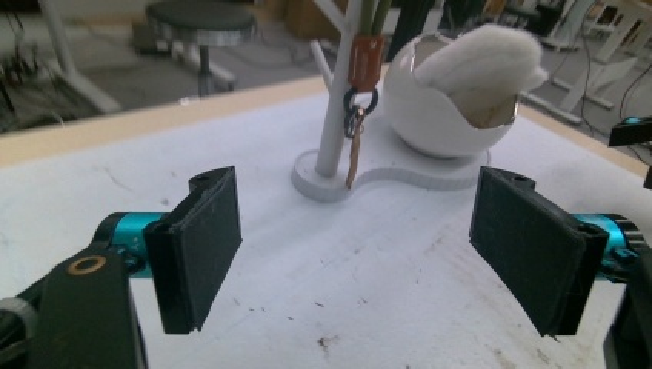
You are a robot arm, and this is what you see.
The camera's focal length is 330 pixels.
**I want the one farther from the camera, pixel column 369, row 222 or pixel column 548, row 26.**
Pixel column 548, row 26 is the more distant one.

**I want the one farther from the camera, pixel column 172, row 188 or pixel column 625, row 62.**
Pixel column 625, row 62 is the more distant one.

**I want the one farther from the camera, pixel column 426, row 326 or pixel column 122, row 97.**
Pixel column 122, row 97 is the more distant one.

**Distance of pixel column 514, row 68 from the lens, in cm?**
Depth: 27.5cm.

**Judging from the image, how far is pixel column 426, row 326 from pixel column 625, row 62, in cm?**
Close to 313.7cm.

